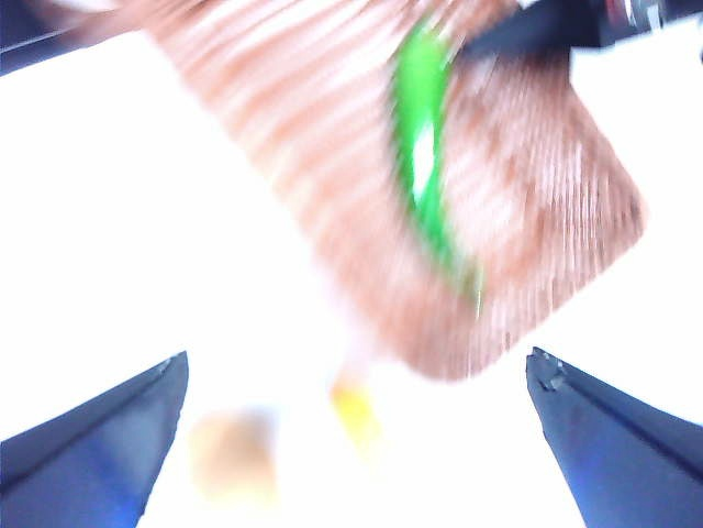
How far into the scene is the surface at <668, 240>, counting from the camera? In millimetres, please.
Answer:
~468 millimeters
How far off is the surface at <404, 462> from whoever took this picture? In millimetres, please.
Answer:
~369 millimeters
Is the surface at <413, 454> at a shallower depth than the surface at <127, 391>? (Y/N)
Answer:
N
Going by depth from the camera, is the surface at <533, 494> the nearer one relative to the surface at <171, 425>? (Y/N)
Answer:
Y
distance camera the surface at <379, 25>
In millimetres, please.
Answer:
~316 millimeters
